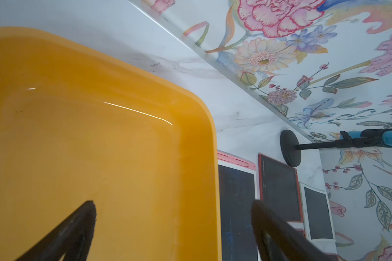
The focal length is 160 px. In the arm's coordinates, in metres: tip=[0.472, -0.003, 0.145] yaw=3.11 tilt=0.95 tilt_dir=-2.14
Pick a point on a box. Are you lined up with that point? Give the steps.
Box: pixel (71, 128)
Going straight down, the gripper lands at: (113, 192)
Gap right in the picture ≈ -0.053 m
Gap up in the picture ≈ 0.065 m
Picture right, in the arm's axes = (cos(yaw), sin(yaw)) = (cos(3.11), sin(3.11)) = (-1.000, 0.032)
Picture up, in the arm's axes = (-sin(yaw), cos(yaw)) = (-0.032, -1.000)
Move = gap right × picture right + gap up × picture up = -0.053 × (-1.000, 0.032) + 0.065 × (-0.032, -1.000) = (0.051, -0.067) m
Target = tip + move = (0.472, -0.003) + (0.051, -0.067) = (0.523, -0.070) m
Distance to move = √(0.051² + (-0.067)²) = 0.084 m
Lined up (within 0.02 m)? 0.084 ≥ 0.02, so no
